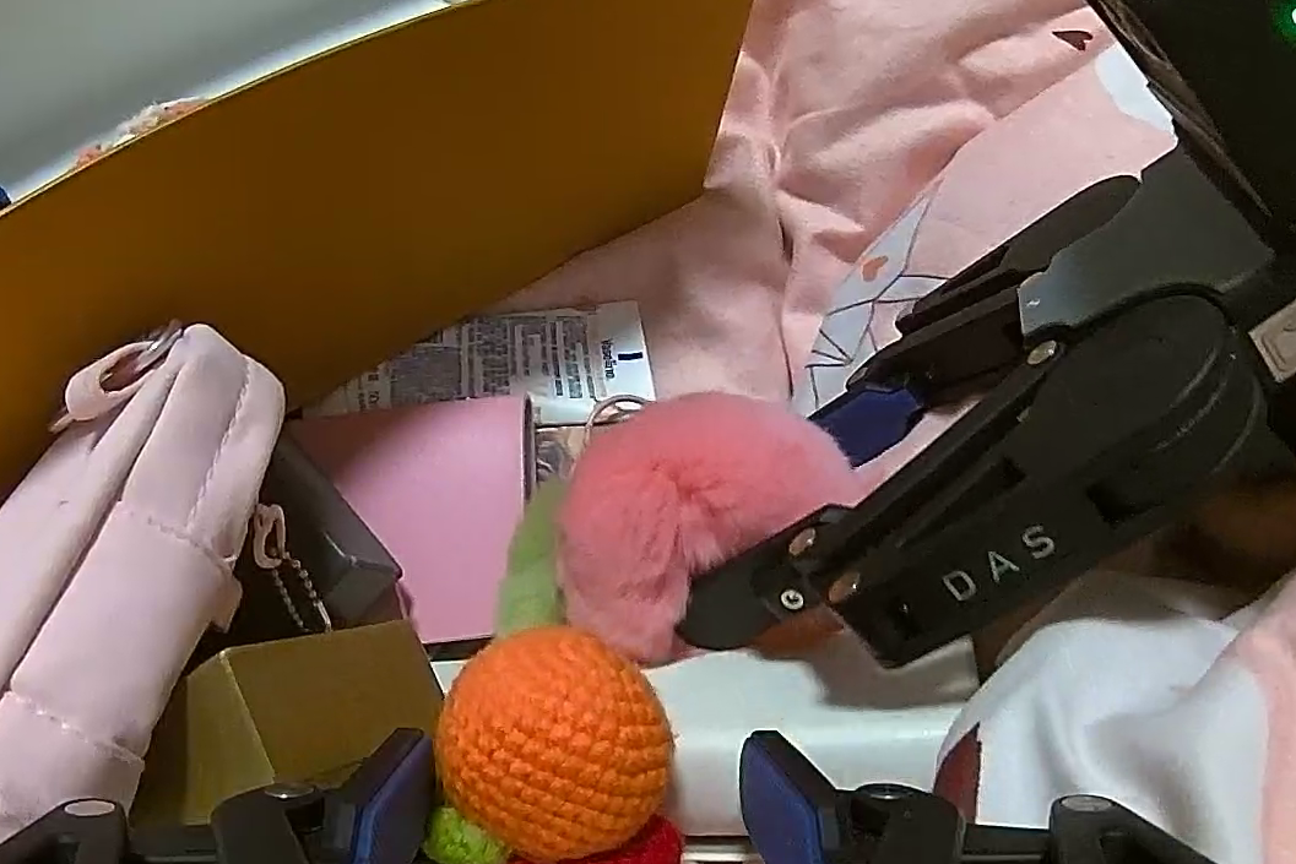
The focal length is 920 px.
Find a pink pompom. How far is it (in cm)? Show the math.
Pixel: (666, 495)
Opposite edges: (565, 604), (791, 412)
Apparent size = sqrt((791 - 565)^2 + (604 - 412)^2) = 297 px
Actual size: about 6.8 cm
Distance from the camera = focal length * actual size / apparent size = 920 * 6.8 / 297 = 21.1 cm
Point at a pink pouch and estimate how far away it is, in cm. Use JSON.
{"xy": [26, 694], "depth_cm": 12.3}
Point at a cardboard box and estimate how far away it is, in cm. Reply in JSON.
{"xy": [462, 42], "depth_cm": 20.3}
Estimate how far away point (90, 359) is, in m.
0.20
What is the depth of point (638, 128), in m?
0.28
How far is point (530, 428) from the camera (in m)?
0.26
